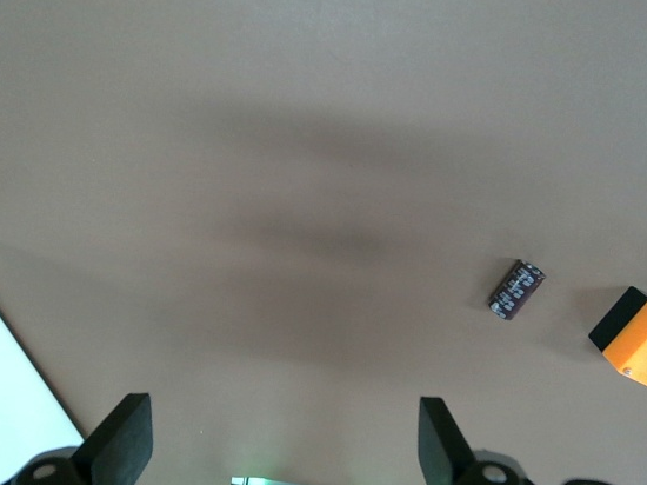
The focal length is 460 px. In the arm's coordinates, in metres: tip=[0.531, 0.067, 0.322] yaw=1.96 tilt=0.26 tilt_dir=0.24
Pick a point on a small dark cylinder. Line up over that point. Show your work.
Small dark cylinder: at (518, 287)
Going straight down, the gripper lands at: (317, 185)
Error right in the image ≈ 0.211 m
Error up in the image ≈ -0.103 m
Image right, in the arm's axes = (cos(yaw), sin(yaw)) = (cos(1.96), sin(1.96)) = (-0.379, 0.925)
Image up, in the arm's axes = (-sin(yaw), cos(yaw)) = (-0.925, -0.379)
Move = error right × image right + error up × image up = 0.211 × (-0.379, 0.925) + (-0.103) × (-0.925, -0.379) = (0.015, 0.234) m
New position = tip + move = (0.531, 0.067) + (0.015, 0.234) = (0.546, 0.301) m
Length of the move = √(0.015² + 0.234²) = 0.234 m
Lined up before moving (within 0.02 m)? 0.234 ≥ 0.02, so no
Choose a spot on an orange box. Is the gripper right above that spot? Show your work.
Orange box: at (646, 343)
Going straight down, the gripper lands at: (317, 185)
Error right in the image ≈ 0.332 m
Error up in the image ≈ -0.146 m
Image right, in the arm's axes = (cos(yaw), sin(yaw)) = (cos(1.96), sin(1.96)) = (-0.379, 0.925)
Image up, in the arm's axes = (-sin(yaw), cos(yaw)) = (-0.925, -0.379)
Move = error right × image right + error up × image up = 0.332 × (-0.379, 0.925) + (-0.146) × (-0.925, -0.379) = (0.009, 0.362) m
New position = tip + move = (0.531, 0.067) + (0.009, 0.362) = (0.540, 0.429) m
Length of the move = √(0.009² + 0.362²) = 0.362 m
Lined up (within 0.02 m)? 0.362 ≥ 0.02, so no
